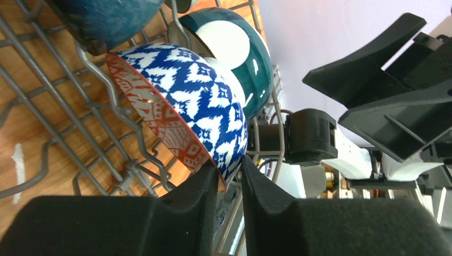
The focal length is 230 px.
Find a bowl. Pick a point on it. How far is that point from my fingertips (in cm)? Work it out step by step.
Where the fingertips would meet: pixel (229, 159), depth: about 14.9 cm
Bowl: pixel (183, 98), depth: about 10.9 cm
Forward = object depth - fingertip depth = 10.9 - 14.9 = -4.0 cm
Right of the fingertips: about -2.1 cm
Down from the fingertips: about -3.3 cm
Total distance = sqrt(forward^2 + right^2 + down^2) = sqrt((-4.0)^2 + (-2.1)^2 + (-3.3)^2) = 5.6 cm
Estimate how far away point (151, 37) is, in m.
0.227
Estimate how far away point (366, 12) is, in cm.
51.4
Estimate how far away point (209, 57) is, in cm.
16.0
